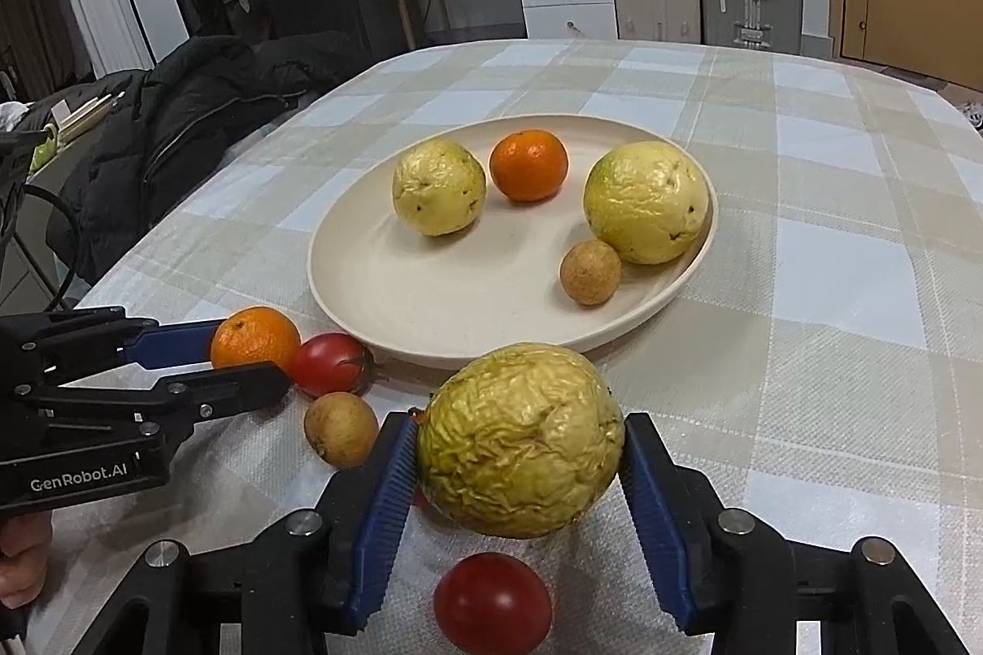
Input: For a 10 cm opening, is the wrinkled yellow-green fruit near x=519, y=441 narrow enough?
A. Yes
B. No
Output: A
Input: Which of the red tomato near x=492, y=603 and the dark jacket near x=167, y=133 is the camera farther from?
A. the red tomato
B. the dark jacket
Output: B
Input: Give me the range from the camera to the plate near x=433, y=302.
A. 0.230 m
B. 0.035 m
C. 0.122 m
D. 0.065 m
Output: A
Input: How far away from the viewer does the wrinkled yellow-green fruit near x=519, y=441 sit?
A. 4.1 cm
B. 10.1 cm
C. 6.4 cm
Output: B
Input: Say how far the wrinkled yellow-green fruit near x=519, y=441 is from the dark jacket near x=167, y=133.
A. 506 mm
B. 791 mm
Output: B
